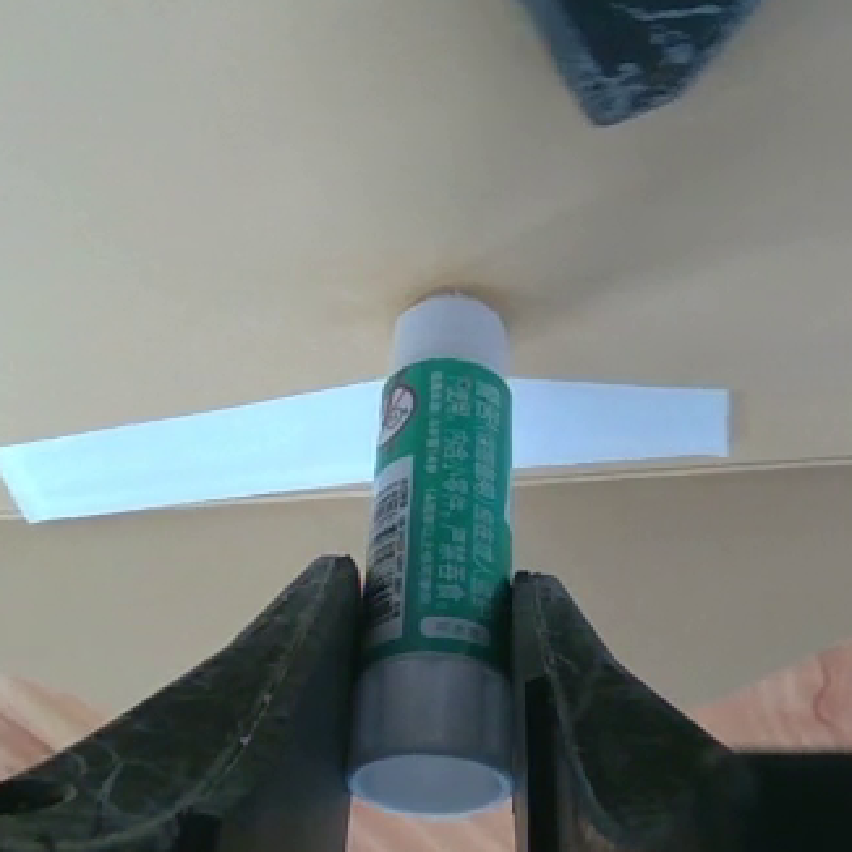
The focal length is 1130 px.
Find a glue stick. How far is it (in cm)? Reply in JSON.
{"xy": [429, 720], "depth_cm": 12.6}
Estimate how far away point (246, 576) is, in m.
0.226
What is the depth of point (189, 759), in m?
0.084
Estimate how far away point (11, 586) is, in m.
0.227
